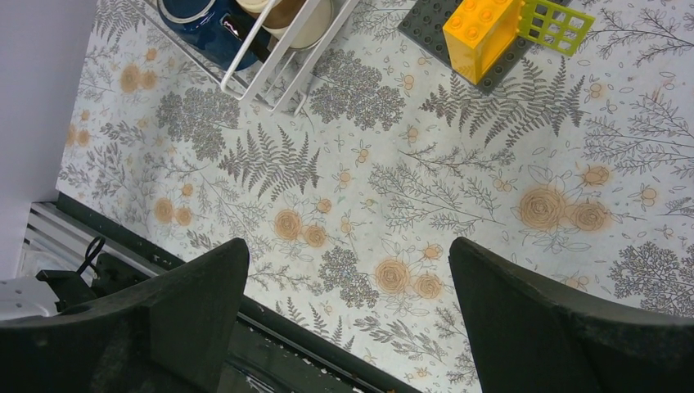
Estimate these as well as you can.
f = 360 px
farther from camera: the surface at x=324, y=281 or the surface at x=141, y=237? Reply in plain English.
The surface at x=141, y=237 is deeper.
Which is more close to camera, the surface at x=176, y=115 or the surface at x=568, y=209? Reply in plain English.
The surface at x=568, y=209, it seems.
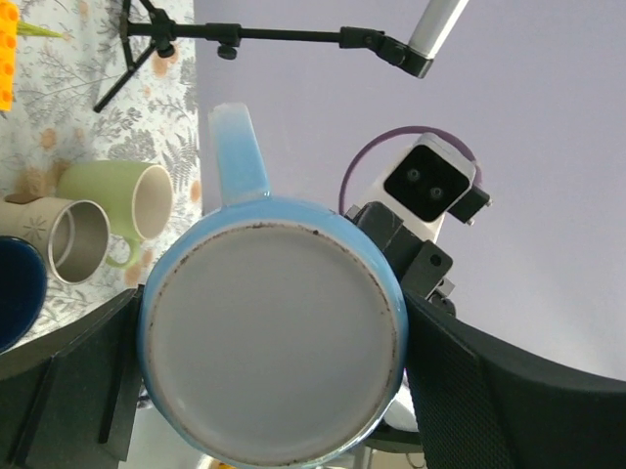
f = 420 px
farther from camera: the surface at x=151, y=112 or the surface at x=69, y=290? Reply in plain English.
The surface at x=151, y=112 is deeper.
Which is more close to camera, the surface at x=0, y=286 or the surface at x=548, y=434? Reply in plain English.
The surface at x=548, y=434, it seems.
